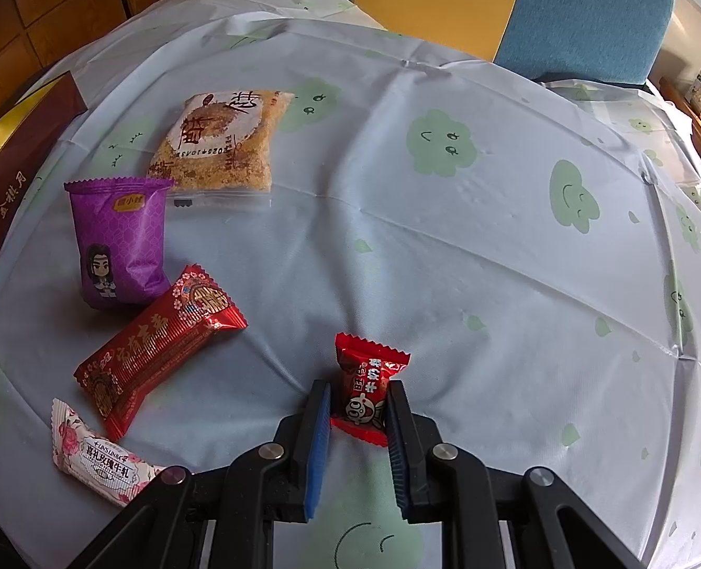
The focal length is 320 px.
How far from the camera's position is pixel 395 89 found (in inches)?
7.95

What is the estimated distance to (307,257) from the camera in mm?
143

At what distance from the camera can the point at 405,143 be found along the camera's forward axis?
0.585 feet

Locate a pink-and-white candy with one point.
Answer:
(97,455)

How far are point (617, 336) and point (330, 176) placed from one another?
0.611ft

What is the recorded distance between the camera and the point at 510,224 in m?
0.159

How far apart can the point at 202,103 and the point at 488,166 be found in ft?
0.577

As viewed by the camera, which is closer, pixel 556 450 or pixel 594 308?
pixel 556 450

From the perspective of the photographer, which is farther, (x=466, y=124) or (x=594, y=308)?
(x=466, y=124)

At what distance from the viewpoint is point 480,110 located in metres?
0.201

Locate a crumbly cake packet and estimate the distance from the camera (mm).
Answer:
(223,138), 148 mm

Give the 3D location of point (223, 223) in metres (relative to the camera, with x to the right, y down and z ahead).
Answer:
(-0.062, -0.031, 0.147)

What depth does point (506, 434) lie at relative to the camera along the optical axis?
0.114 meters

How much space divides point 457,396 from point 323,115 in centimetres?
17.7

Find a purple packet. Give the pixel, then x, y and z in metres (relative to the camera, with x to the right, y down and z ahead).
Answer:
[121,243], at (-0.090, -0.018, 0.103)

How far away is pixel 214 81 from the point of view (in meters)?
0.200

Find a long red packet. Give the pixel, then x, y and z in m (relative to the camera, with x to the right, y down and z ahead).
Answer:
(155, 348), at (-0.074, 0.023, 0.104)

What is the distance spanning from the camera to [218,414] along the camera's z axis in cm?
11.2

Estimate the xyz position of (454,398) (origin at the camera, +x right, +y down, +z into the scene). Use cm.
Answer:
(4.2, 4.6, 12.0)

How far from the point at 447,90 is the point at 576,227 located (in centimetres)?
13.8

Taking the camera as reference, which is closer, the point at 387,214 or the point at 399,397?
the point at 399,397

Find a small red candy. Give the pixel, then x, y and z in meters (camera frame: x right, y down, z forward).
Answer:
(369, 384), at (0.007, 0.036, 0.111)
